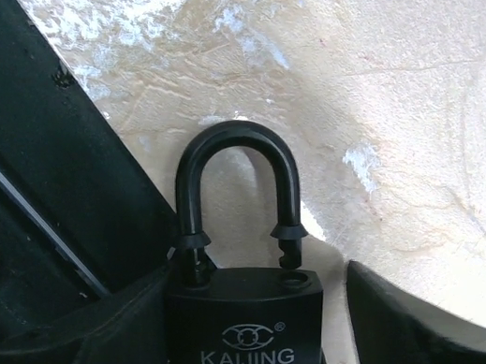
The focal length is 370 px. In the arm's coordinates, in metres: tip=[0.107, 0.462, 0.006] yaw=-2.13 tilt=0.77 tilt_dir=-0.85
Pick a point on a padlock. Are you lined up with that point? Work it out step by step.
Padlock: pixel (248, 362)
Where the gripper would land, going straight down: (261, 269)
Gap right in the picture ≈ -0.014 m
Gap up in the picture ≈ -0.018 m
Picture right, in the arm's axes = (cos(yaw), sin(yaw)) = (cos(-2.13), sin(-2.13)) = (-0.531, -0.848)
Picture up, in the arm's axes = (-sin(yaw), cos(yaw)) = (0.848, -0.531)
Move = gap right × picture right + gap up × picture up = -0.014 × (-0.531, -0.848) + (-0.018) × (0.848, -0.531) = (-0.008, 0.021) m
Target = tip + move = (0.107, 0.462) + (-0.008, 0.021) = (0.099, 0.483) m
Distance to move = √((-0.008)² + 0.021²) = 0.022 m
Lined up (within 0.02 m)? 0.022 ≥ 0.02, so no
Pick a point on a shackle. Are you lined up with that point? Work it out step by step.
Shackle: pixel (233, 133)
Where the gripper would land, going straight down: (261, 269)
Gap right in the picture ≈ -0.015 m
Gap up in the picture ≈ 0.052 m
Picture right, in the arm's axes = (cos(yaw), sin(yaw)) = (cos(-2.13), sin(-2.13)) = (-0.531, -0.848)
Picture up, in the arm's axes = (-sin(yaw), cos(yaw)) = (0.848, -0.531)
Move = gap right × picture right + gap up × picture up = -0.015 × (-0.531, -0.848) + 0.052 × (0.848, -0.531) = (0.052, -0.015) m
Target = tip + move = (0.107, 0.462) + (0.052, -0.015) = (0.159, 0.447) m
Distance to move = √(0.052² + (-0.015)²) = 0.054 m
Lined up (within 0.02 m)? 0.054 ≥ 0.02, so no
